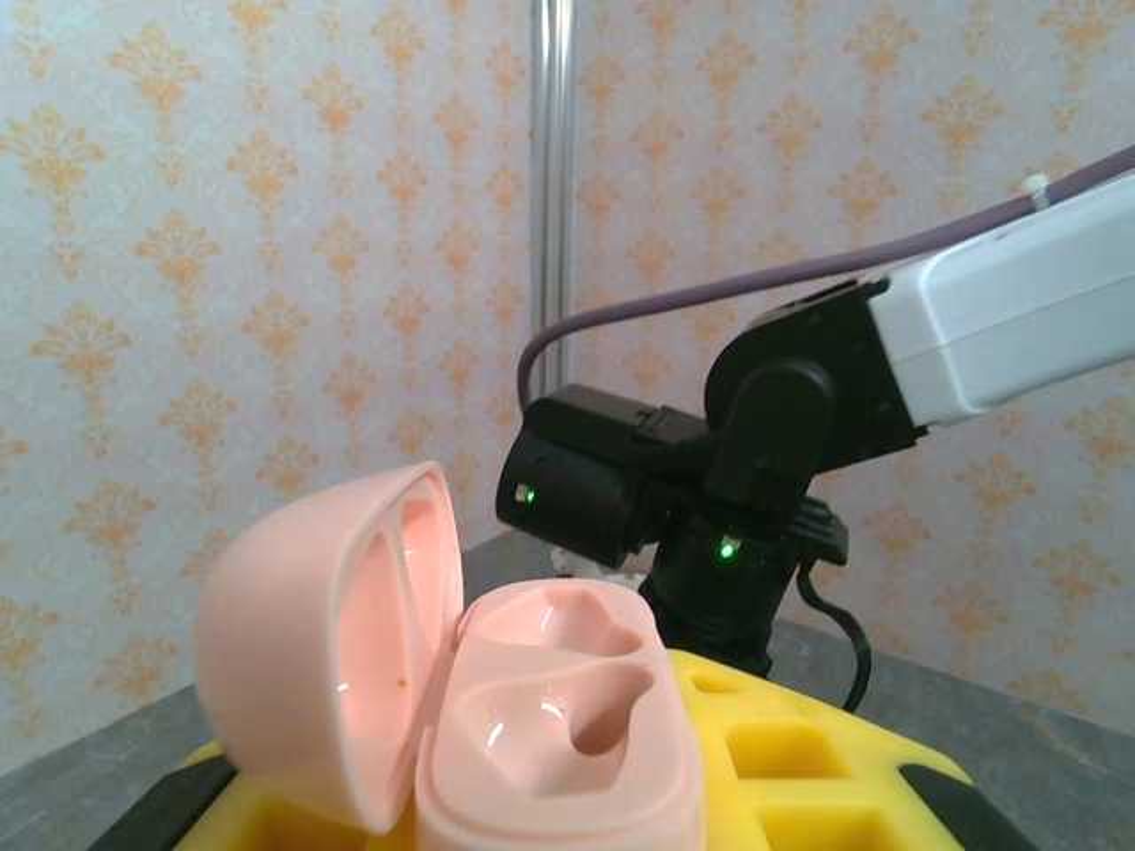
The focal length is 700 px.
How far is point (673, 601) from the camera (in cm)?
28.7
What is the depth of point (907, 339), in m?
0.219
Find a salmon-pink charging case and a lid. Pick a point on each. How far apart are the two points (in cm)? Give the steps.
Salmon-pink charging case: pixel (529, 722), depth ≈ 6.2 cm
Lid: pixel (328, 612), depth ≈ 5.1 cm
Difference across the image ≈ 1.9 cm
Depth difference = 6.2 − 5.1 = 1.1 cm
Total distance = √(difference across the image² + depth difference²) = √(1.9² + 1.1²) = 2.2 cm
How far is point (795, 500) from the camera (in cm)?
23.9
